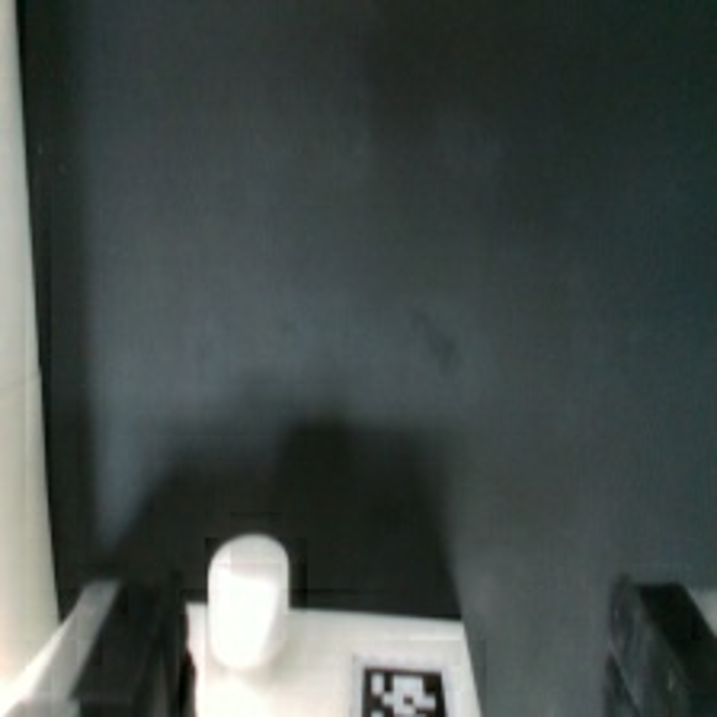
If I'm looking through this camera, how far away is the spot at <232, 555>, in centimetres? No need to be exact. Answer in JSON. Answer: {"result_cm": 12}
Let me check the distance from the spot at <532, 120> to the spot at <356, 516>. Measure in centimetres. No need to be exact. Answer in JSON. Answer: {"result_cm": 8}
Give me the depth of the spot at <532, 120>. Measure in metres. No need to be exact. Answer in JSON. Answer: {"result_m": 0.13}
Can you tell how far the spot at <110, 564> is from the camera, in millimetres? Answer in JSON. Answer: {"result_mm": 150}
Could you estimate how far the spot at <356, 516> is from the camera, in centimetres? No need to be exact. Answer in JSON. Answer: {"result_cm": 14}
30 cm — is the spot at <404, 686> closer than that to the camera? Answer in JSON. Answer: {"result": true}
